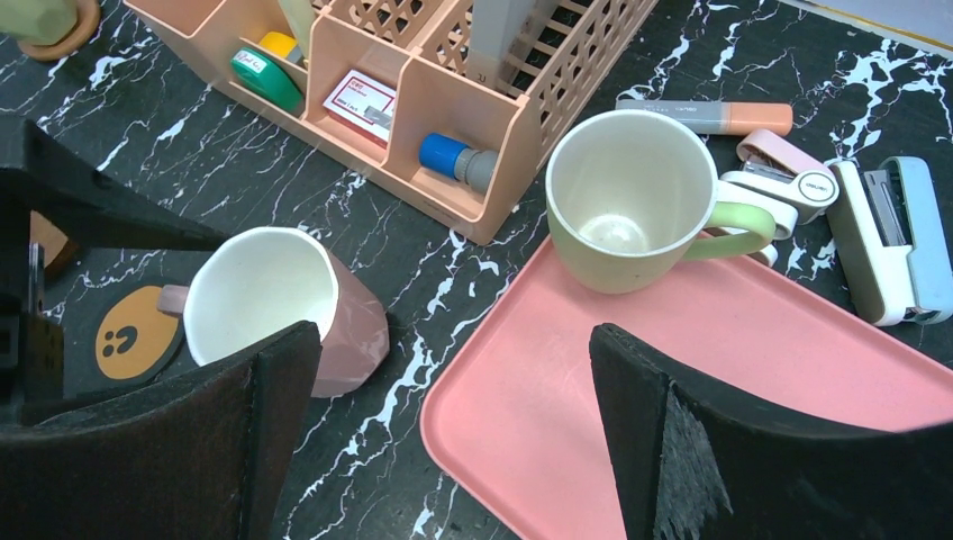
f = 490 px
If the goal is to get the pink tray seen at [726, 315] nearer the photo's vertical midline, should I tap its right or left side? Right.
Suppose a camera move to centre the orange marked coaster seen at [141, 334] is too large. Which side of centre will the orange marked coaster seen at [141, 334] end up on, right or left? Right.
